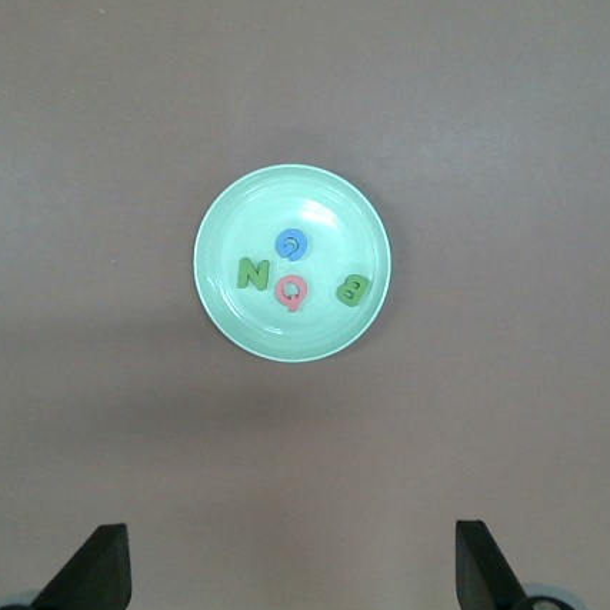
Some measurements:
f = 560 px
**the plate near <292, 265>, width
(Unit: mm) Leave out the unit.**
197

**Estimate depth: the plate near <292, 265>. (Unit: mm) Leave out the unit.**
577

